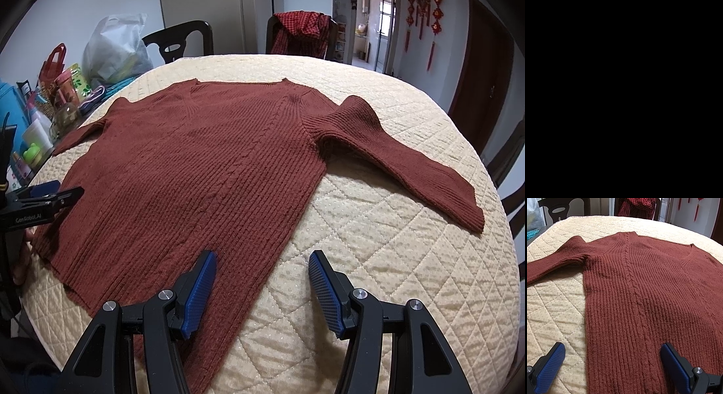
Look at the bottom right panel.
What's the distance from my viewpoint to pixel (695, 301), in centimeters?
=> roughly 14.4 cm
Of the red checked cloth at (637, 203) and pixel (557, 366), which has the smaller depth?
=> pixel (557, 366)
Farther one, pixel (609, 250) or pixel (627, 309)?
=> pixel (609, 250)
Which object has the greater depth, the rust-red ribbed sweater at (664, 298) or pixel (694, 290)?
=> pixel (694, 290)
